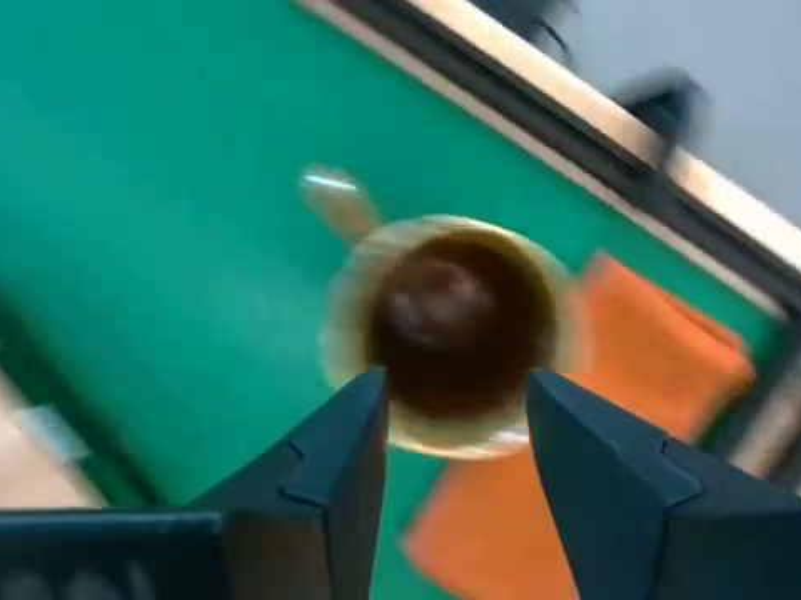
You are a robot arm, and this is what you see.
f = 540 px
Q: From the camera's view, if a tape measure were pulled out from the handle at [334, 194] to reach the gripper, which way would it extend, right or left?
A: right
Q: Sorting by position in the frame with the lowest in the image listed first, which of the handle at [334, 194] or the mug at [473, 434] comes first?
A: the mug
Q: If a robot sorting these two by position mixed up its rule and ordered them right-to-left instead of left-to-right, which comes first, the mug at [473, 434] or the handle at [334, 194]?
A: the mug
